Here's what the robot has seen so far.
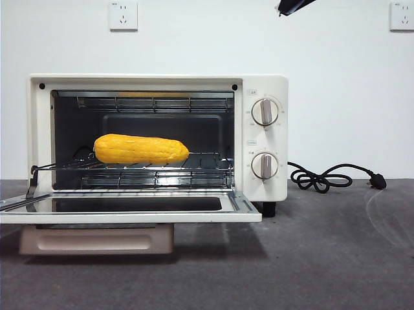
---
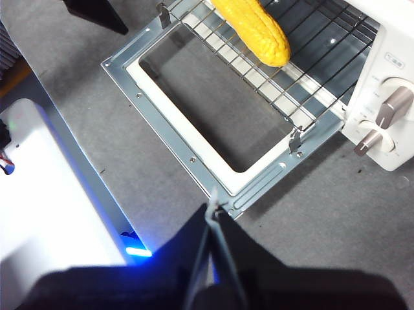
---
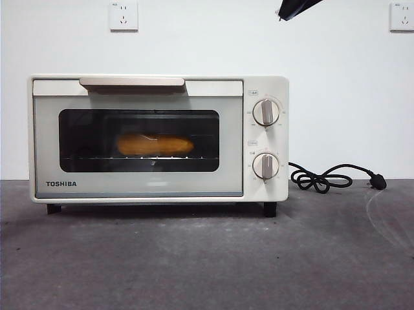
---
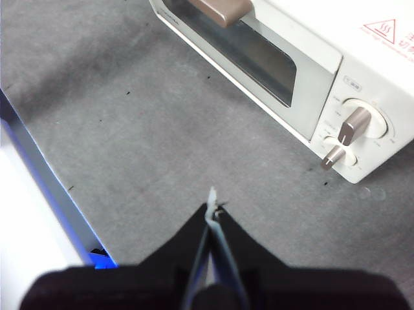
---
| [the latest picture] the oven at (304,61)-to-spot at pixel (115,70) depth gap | 9 inches. |
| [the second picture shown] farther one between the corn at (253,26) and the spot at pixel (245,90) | The spot at pixel (245,90). |
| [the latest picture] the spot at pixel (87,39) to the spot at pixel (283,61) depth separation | 9 inches. |
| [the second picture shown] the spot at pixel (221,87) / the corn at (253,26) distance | 5 inches. |
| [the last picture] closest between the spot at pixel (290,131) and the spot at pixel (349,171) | The spot at pixel (349,171). |
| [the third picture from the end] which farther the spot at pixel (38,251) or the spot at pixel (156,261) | The spot at pixel (38,251). |
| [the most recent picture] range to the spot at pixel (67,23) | 20 inches. |
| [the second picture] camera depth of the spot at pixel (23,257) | 16 inches. |
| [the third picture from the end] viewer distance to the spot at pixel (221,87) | 16 inches. |
